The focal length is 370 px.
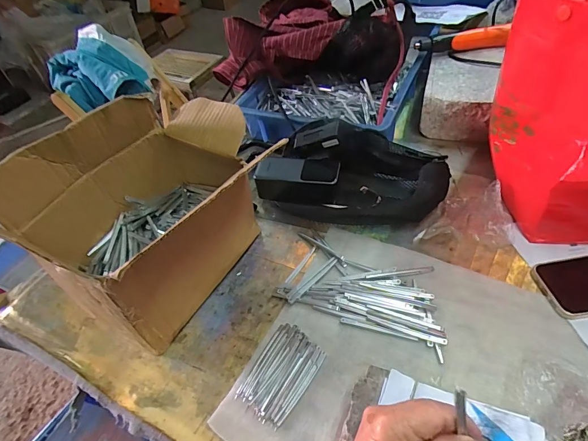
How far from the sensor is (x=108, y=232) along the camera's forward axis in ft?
1.553

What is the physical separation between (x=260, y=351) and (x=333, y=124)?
0.341 metres

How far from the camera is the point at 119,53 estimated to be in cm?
90.6

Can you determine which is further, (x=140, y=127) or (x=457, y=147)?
(x=457, y=147)

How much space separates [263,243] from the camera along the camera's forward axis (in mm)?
544

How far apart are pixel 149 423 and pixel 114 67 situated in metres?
0.813

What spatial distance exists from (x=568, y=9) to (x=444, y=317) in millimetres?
321

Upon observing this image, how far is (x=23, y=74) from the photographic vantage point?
1.530 meters

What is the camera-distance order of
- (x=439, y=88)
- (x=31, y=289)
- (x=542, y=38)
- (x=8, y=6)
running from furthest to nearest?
(x=8, y=6)
(x=439, y=88)
(x=31, y=289)
(x=542, y=38)

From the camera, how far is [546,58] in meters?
0.362

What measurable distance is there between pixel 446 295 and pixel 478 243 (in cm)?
9.7

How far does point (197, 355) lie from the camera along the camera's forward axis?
1.433 feet

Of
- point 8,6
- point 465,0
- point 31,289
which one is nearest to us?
point 31,289

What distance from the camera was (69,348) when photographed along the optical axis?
458mm

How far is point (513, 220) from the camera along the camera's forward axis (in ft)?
1.615

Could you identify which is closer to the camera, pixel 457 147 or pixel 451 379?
pixel 451 379

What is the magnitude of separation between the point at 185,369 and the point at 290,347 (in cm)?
12.4

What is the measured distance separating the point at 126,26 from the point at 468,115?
169.5cm

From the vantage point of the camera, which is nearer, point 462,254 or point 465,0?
point 462,254

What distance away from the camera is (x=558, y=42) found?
1.126 feet

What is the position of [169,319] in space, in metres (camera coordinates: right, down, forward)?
(-0.140, 0.112, 0.417)

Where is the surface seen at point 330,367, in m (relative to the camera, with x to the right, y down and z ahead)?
(0.040, 0.162, 0.405)

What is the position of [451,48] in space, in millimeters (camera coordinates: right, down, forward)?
(283, -310, 658)
